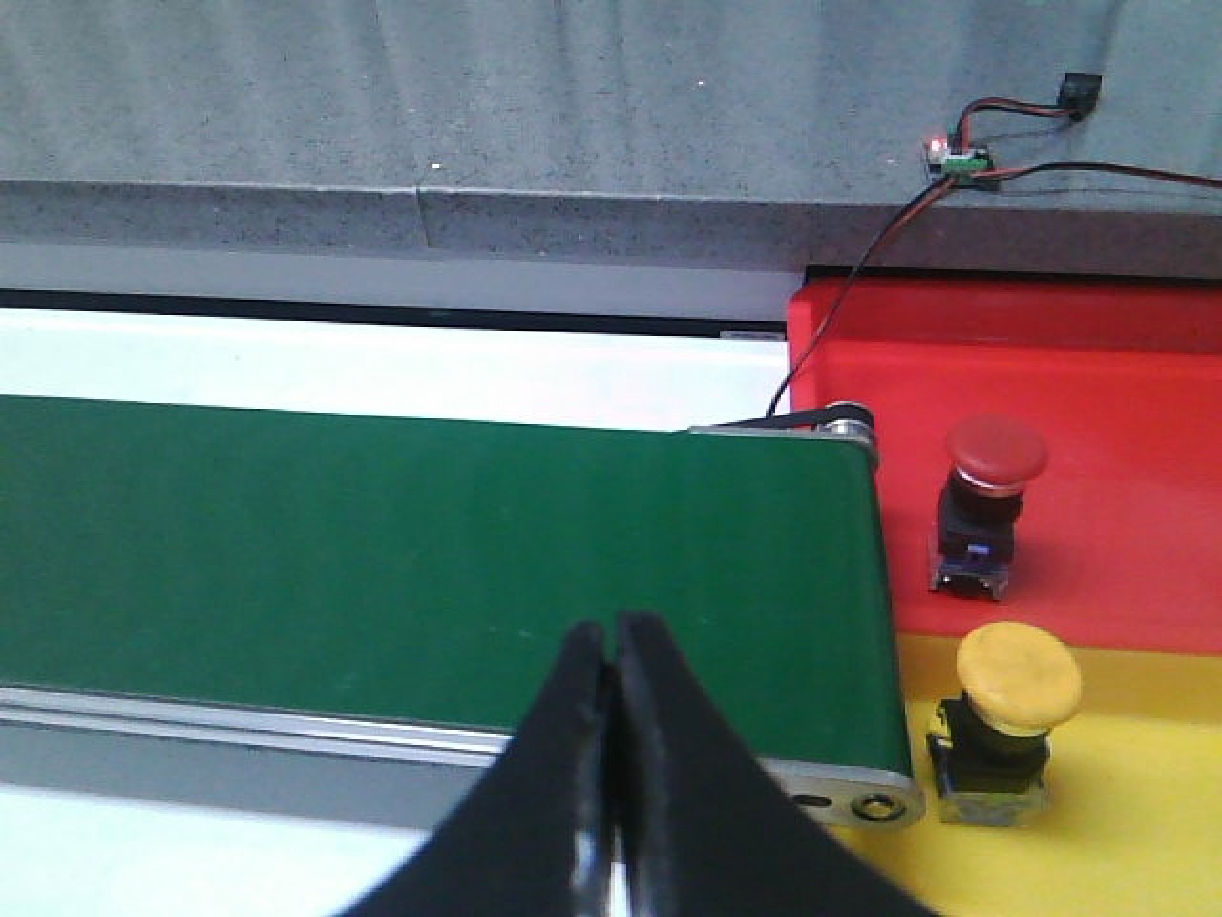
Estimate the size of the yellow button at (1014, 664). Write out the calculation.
Real size ≈ 3.6 cm
Opposite edges: (993, 622), (1046, 728)
Apparent size = √((1046 − 993)² + (728 − 622)²) = 119 px
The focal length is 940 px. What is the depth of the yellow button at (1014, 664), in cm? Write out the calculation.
Depth = focal length × real size ÷ apparent size = 940 × 3.6 ÷ 119 = 28.4 cm
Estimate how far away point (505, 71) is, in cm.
66.3
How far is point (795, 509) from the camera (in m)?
0.37
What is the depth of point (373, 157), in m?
0.56
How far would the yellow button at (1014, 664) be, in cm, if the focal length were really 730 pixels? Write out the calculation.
Depth = focal length × real size ÷ apparent size = 730 × 3.6 ÷ 119 = 22.1 cm
